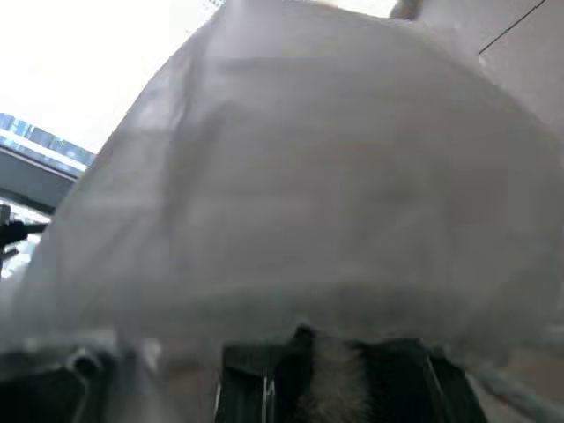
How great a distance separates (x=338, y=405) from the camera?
67mm

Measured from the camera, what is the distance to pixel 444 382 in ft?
0.194

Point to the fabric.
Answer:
(334, 195)

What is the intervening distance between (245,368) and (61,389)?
3.2 cm

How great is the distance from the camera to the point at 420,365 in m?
0.062

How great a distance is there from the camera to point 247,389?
0.206 feet

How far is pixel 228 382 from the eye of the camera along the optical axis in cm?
6.8

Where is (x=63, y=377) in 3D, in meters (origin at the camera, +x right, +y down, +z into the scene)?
(-0.037, 0.028, 0.059)

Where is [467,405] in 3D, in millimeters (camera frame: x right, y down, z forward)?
(32, 32, 58)

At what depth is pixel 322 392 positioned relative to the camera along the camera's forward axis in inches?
2.65

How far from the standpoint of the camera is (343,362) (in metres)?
0.072

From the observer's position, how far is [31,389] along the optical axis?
56 mm
